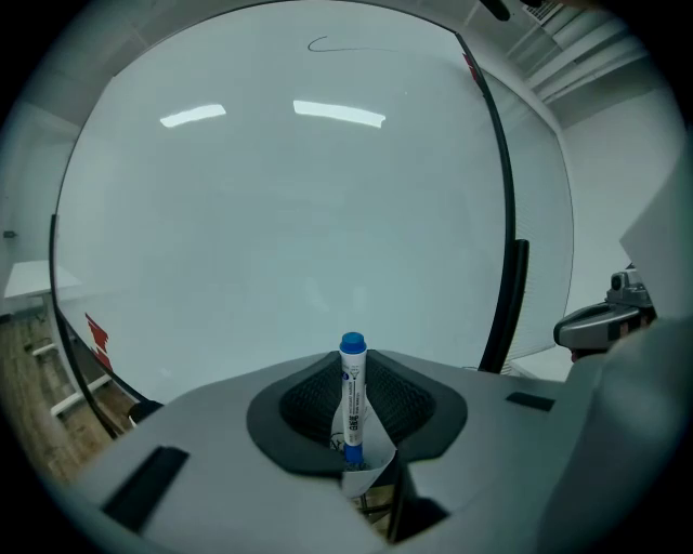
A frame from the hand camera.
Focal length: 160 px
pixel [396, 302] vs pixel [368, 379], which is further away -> pixel [396, 302]
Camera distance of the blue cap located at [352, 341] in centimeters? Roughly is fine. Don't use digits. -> ten centimetres
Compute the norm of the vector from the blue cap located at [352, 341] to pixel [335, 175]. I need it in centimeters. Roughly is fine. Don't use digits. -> thirteen centimetres
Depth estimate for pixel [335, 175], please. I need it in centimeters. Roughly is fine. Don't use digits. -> twelve centimetres
